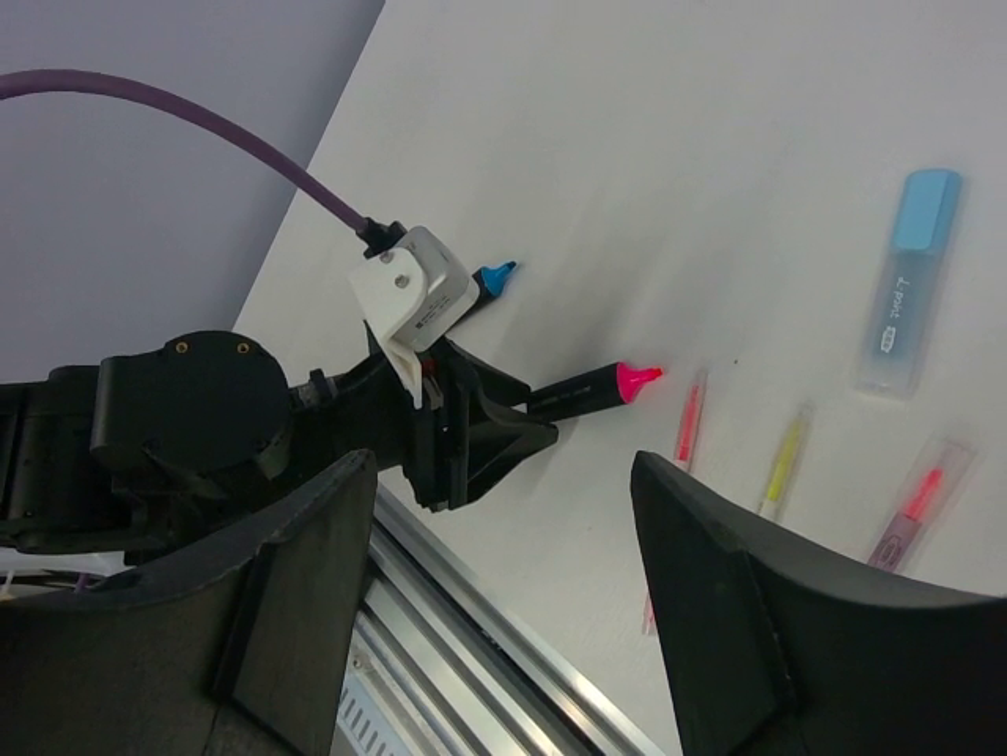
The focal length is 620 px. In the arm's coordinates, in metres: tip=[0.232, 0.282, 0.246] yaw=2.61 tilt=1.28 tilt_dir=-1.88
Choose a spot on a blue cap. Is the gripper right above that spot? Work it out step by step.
Blue cap: at (932, 189)
Spot straight below the gripper: (771, 532)
Gap right in the picture: about 0.104 m
Gap up in the picture: about 0.156 m
Picture right, in the arm's axes = (cos(yaw), sin(yaw)) = (cos(2.61), sin(2.61)) = (-0.862, 0.507)
Picture up, in the arm's axes = (-sin(yaw), cos(yaw)) = (-0.507, -0.862)
Move = gap right * picture right + gap up * picture up = 0.104 * (-0.862, 0.507) + 0.156 * (-0.507, -0.862) = (-0.169, -0.082) m
Goal = tip + move = (0.232, 0.282) + (-0.169, -0.082) = (0.063, 0.200) m
Length of the move = sqrt((-0.169)^2 + (-0.082)^2) = 0.188 m
Lined up (within 0.02 m)? 0.188 >= 0.02, so no
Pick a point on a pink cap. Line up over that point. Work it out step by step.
Pink cap: at (631, 378)
Spot straight below the gripper: (771, 532)
Gap right in the picture: about -0.066 m
Gap up in the picture: about 0.096 m
Picture right, in the arm's axes = (cos(yaw), sin(yaw)) = (cos(2.61), sin(2.61)) = (-0.862, 0.507)
Picture up, in the arm's axes = (-sin(yaw), cos(yaw)) = (-0.507, -0.862)
Move = gap right * picture right + gap up * picture up = -0.066 * (-0.862, 0.507) + 0.096 * (-0.507, -0.862) = (0.008, -0.116) m
Goal = tip + move = (0.232, 0.282) + (0.008, -0.116) = (0.240, 0.166) m
Length of the move = sqrt(0.008^2 + (-0.116)^2) = 0.116 m
Lined up before moving (within 0.02 m)? 0.116 >= 0.02, so no
